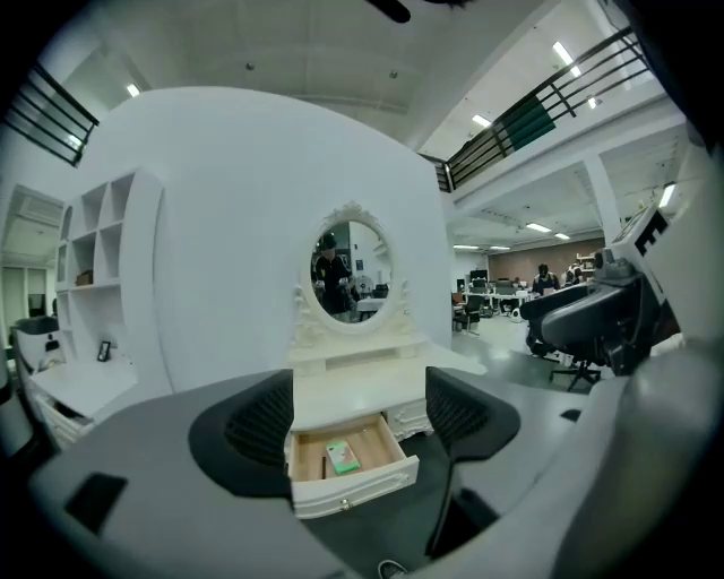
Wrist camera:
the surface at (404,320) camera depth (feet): 3.2
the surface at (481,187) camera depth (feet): 8.0
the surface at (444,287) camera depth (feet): 3.6
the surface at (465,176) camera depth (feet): 9.0
